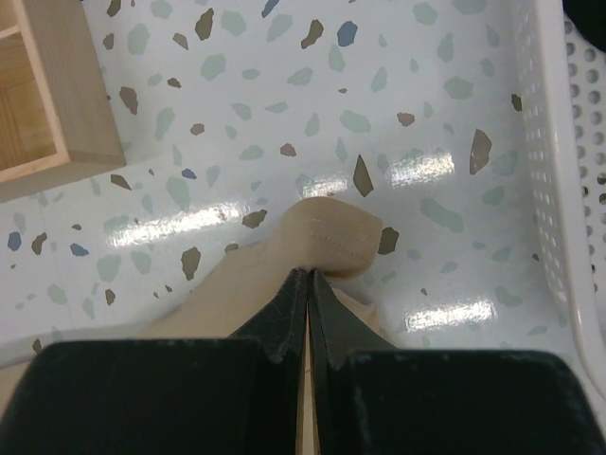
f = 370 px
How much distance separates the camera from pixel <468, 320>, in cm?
The depth is 25 cm.
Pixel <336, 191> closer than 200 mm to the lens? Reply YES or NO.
NO
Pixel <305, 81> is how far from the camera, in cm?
I'd estimate 24 cm.
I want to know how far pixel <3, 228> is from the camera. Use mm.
291 mm or so.
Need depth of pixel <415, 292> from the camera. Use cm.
Its depth is about 25 cm.
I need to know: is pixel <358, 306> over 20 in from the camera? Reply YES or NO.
NO
